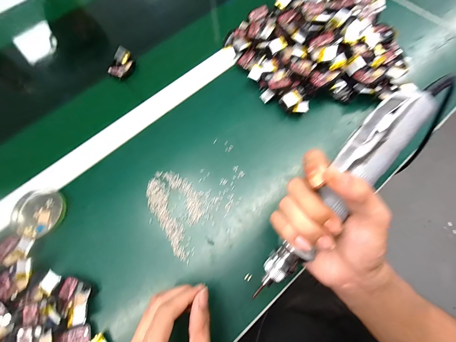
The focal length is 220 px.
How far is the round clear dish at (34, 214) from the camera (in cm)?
28.6
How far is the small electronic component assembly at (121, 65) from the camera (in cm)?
37.5
